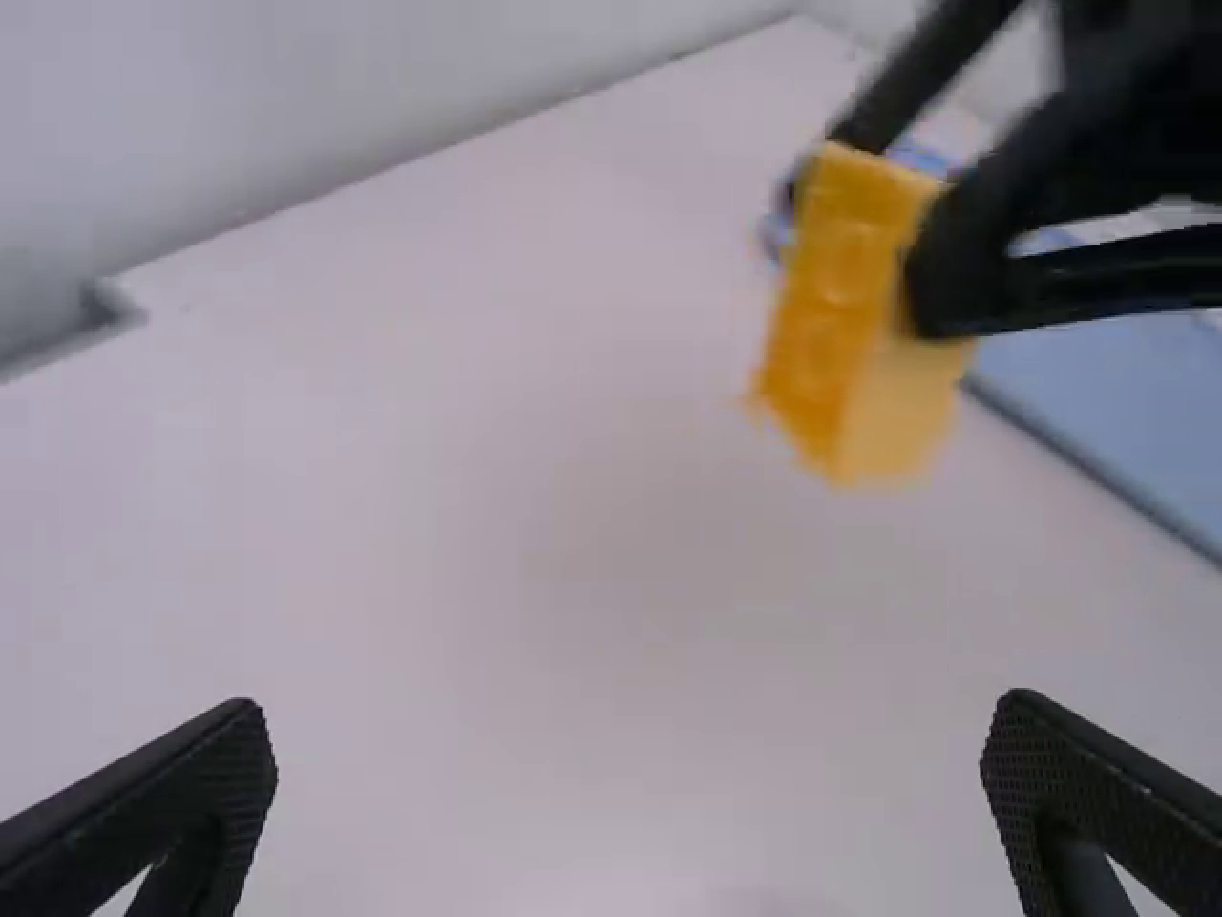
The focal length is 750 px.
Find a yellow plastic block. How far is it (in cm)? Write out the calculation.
Position in the image: (850, 383)
Opposite edges: (835, 482), (912, 172)
Size in the image = sqrt((912 - 835)**2 + (482 - 172)**2) = 319 px
Physical size ~ 4.7 cm
Depth = focal length * physical size / size in the image = 750 * 4.7 / 319 = 11.1 cm
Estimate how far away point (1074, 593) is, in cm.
38.9
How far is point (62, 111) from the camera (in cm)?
30.4
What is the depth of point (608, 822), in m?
0.251
